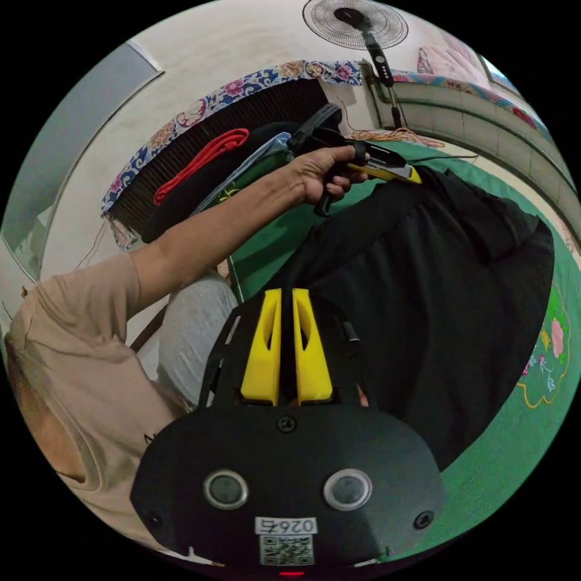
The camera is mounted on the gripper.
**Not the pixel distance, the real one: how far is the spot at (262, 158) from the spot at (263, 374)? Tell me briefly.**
The distance is about 48.2 cm.

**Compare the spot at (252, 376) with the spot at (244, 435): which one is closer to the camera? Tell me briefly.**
the spot at (244, 435)

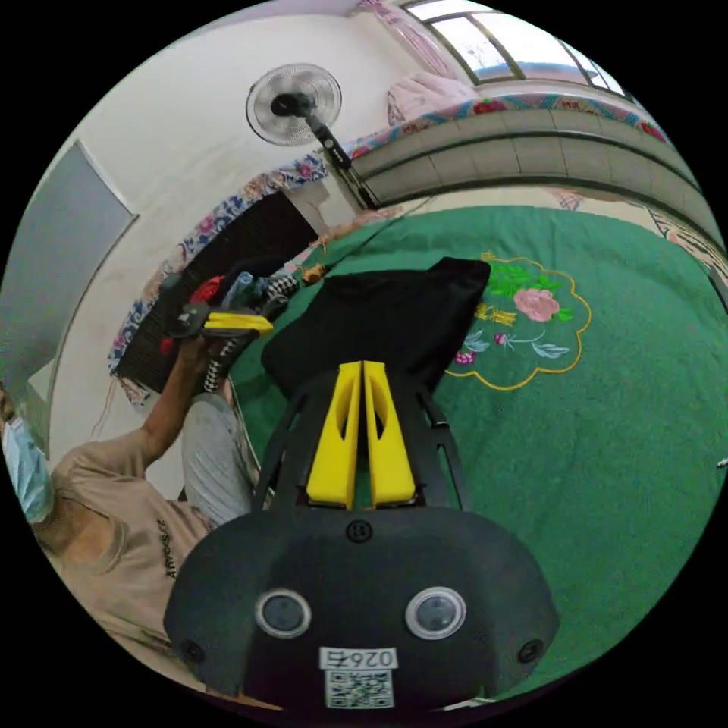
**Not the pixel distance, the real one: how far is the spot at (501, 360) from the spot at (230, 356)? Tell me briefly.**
The distance is about 82.5 cm.

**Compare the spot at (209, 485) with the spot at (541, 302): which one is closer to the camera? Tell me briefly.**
the spot at (541, 302)

